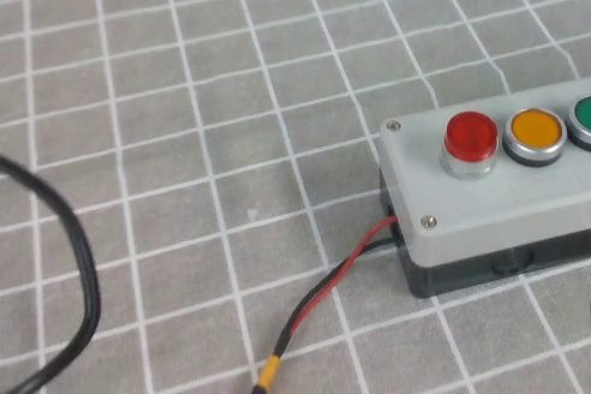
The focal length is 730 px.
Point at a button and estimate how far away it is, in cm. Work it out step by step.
Pixel: (535, 132)
Opposite edges: (505, 132), (564, 142)
Apparent span = sqrt((564 - 505)**2 + (142 - 132)**2) = 60 px
Physical span ~ 2.8 cm
Distance from the camera = focal length * physical span / apparent span = 730 * 2.8 / 60 = 34.1 cm
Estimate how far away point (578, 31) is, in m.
0.510
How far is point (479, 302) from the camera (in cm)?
38.0
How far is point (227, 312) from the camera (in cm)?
37.9
